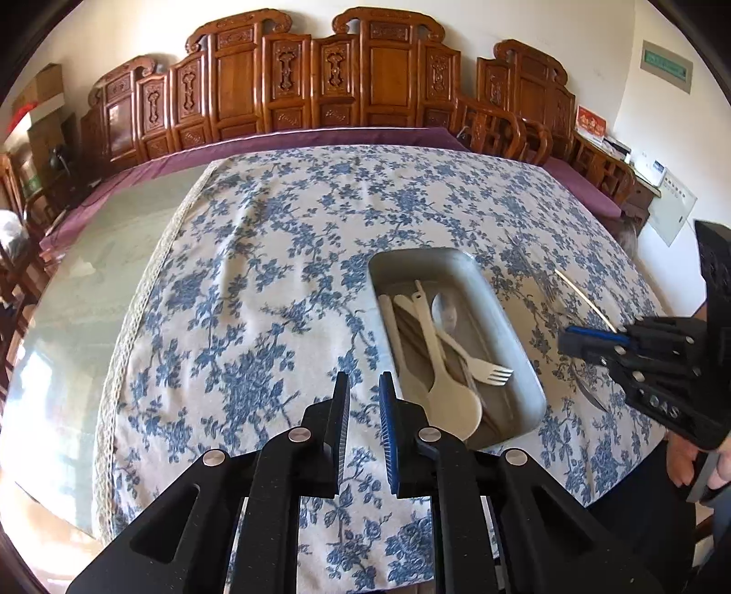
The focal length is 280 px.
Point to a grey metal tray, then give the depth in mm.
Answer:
(502, 316), 249 mm

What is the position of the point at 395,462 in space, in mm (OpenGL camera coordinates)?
(9, -43, -71)

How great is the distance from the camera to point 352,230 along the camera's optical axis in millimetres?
397

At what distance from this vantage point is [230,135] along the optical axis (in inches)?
40.29

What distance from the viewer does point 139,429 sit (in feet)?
0.653

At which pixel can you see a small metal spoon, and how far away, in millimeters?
(446, 311), 295 millimeters

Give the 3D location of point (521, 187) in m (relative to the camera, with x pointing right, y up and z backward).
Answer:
(0.385, 0.303, -0.565)

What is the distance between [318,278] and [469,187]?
39.9 centimetres

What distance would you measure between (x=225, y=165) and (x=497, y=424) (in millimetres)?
724

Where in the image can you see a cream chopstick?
[585,297]

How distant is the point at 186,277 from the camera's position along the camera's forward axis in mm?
326

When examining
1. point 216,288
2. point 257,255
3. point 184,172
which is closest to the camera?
point 216,288

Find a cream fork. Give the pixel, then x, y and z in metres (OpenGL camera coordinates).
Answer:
(484,367), at (0.119, -0.057, -0.259)

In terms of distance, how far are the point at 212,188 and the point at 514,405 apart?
2.001 feet

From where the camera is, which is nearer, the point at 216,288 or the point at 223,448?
the point at 223,448

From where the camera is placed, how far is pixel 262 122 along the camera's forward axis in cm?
102.0

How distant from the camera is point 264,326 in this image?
287 mm

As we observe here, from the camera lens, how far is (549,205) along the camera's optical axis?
0.526 metres

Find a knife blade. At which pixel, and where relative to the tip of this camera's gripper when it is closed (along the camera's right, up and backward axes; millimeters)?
(590, 396), offset (273, -69, -116)

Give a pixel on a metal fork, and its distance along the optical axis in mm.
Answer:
(532,267), 376 mm

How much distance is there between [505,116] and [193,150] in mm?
1318

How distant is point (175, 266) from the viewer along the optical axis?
0.341 meters
